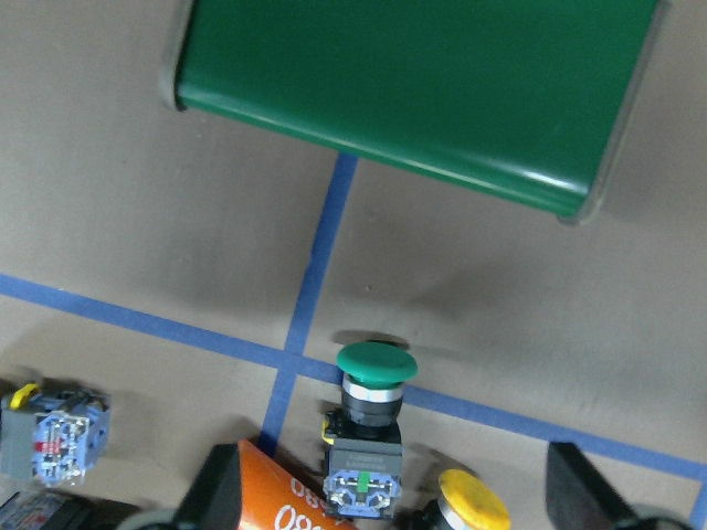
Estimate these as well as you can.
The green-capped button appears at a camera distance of 23 cm.
